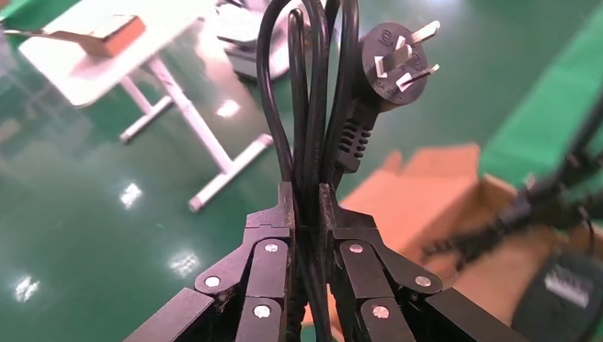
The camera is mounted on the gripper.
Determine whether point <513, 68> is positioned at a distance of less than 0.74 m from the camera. no
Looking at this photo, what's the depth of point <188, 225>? 1.66 m
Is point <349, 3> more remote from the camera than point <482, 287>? no
